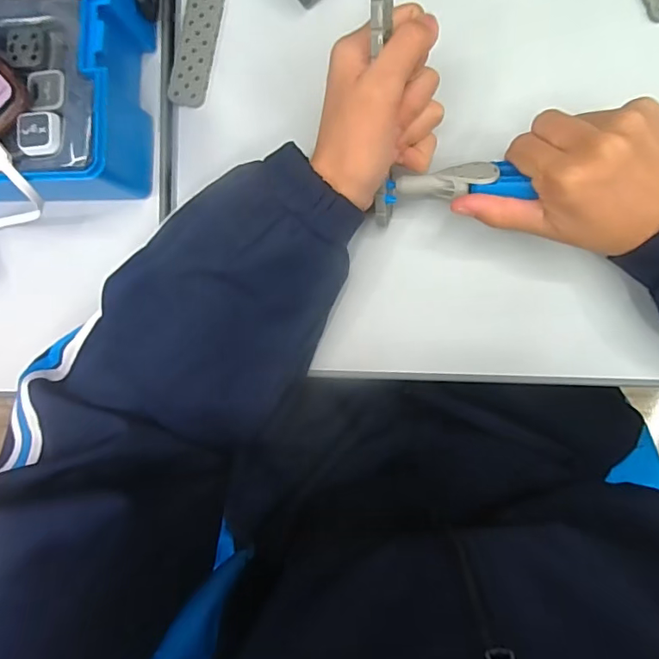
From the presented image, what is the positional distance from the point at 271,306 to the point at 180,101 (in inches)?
6.60

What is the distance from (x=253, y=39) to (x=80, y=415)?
269 mm

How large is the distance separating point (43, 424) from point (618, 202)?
13.14 inches

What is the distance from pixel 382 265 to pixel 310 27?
0.172 meters

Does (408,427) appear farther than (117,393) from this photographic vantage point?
Yes

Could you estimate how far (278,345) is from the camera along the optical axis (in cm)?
29.7

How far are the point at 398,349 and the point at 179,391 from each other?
14.3 centimetres

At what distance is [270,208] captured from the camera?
265 mm

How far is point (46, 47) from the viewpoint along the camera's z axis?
27.3 cm

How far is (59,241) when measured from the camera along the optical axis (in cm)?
34.3

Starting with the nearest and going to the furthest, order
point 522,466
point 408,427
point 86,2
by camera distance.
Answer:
point 86,2 < point 522,466 < point 408,427

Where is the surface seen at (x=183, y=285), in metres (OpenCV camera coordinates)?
(-0.082, -0.025, 0.270)

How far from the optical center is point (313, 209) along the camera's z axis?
10.16 inches

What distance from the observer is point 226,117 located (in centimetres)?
33.4

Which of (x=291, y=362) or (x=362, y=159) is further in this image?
(x=291, y=362)

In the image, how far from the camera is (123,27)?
29.6cm

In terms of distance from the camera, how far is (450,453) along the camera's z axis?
0.435 metres

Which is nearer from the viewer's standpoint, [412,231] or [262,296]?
[262,296]

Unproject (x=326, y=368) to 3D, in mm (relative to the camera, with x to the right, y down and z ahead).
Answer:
(-2, 25, 329)

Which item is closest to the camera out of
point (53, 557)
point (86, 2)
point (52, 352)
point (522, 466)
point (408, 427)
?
point (53, 557)

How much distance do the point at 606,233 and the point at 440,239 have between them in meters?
0.096

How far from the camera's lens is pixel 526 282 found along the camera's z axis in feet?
1.044

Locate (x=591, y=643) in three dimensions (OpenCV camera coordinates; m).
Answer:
(0.099, 0.118, 0.197)
